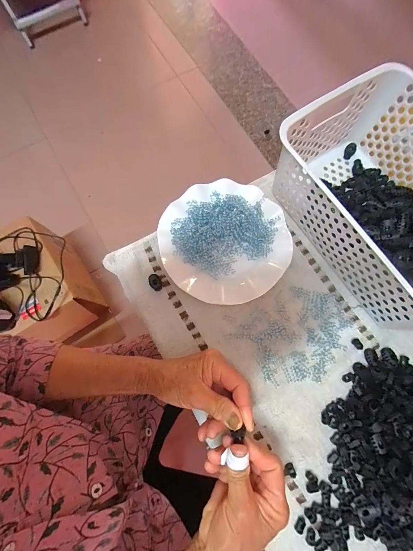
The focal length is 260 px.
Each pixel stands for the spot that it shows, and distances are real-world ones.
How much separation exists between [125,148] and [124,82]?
1.063ft

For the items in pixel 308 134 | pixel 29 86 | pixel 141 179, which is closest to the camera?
pixel 308 134

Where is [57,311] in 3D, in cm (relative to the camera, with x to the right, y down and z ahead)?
(-37.5, 9.3, 64.5)

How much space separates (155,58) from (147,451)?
4.293ft

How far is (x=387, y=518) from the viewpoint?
283mm

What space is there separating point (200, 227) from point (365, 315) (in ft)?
0.875

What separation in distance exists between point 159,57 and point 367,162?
1020 mm

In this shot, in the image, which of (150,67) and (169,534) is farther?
(150,67)

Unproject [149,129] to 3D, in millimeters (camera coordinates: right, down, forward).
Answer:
(-305, -776, 1392)

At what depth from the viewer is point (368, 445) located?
30.0 centimetres

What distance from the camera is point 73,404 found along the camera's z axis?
364mm

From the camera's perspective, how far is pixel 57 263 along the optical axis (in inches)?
26.67

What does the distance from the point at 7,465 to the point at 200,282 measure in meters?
0.264

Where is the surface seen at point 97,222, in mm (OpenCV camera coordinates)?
(-713, -345, 1688)

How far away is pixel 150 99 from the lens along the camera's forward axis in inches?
48.40

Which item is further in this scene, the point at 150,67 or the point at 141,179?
the point at 141,179

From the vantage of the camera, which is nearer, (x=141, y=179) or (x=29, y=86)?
(x=29, y=86)

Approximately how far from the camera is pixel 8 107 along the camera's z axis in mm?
1210

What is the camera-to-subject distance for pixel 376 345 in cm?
34.4

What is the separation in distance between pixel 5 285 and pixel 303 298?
0.703 metres

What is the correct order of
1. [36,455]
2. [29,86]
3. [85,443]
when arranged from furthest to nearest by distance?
[29,86]
[85,443]
[36,455]

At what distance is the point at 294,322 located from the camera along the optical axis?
1.166 feet

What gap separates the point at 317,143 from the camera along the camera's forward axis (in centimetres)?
39.1
